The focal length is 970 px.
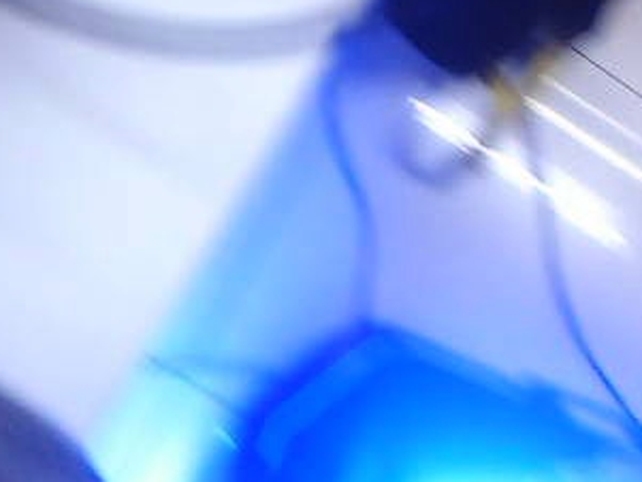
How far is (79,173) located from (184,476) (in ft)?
0.322

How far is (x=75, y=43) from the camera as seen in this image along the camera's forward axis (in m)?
0.301

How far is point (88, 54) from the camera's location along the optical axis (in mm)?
302

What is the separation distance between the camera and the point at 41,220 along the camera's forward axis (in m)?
0.293

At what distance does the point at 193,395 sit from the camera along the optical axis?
0.308m

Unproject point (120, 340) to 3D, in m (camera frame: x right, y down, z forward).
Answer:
(-0.061, 0.030, 0.296)

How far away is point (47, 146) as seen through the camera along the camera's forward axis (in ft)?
0.969

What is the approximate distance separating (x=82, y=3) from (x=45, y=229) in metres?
0.073

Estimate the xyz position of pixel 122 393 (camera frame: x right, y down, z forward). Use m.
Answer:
(-0.060, 0.046, 0.295)

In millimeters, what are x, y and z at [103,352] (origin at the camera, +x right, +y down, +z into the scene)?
(-66, 34, 294)

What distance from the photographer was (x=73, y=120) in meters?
0.299

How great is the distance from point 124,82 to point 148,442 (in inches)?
4.42

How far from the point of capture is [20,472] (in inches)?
10.17

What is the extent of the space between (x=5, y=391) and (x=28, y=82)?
9.5 centimetres

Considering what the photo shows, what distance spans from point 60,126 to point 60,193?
0.82 inches

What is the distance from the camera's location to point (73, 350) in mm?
291

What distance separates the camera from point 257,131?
1.040 ft
